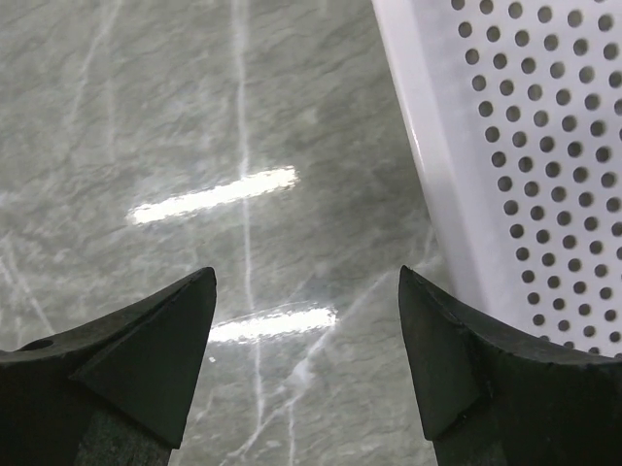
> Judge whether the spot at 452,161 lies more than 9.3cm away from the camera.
yes
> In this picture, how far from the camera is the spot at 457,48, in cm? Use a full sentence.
Along the camera's viewing axis, the spot at 457,48 is 16.8cm out.
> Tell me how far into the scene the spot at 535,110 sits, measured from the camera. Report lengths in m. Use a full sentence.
The spot at 535,110 has a depth from the camera of 0.169m.
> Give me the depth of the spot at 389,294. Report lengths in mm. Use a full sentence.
The spot at 389,294 is at a depth of 205mm.
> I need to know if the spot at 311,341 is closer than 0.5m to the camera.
yes
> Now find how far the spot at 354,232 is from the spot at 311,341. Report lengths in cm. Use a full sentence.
The estimated distance from the spot at 354,232 to the spot at 311,341 is 6.8cm.
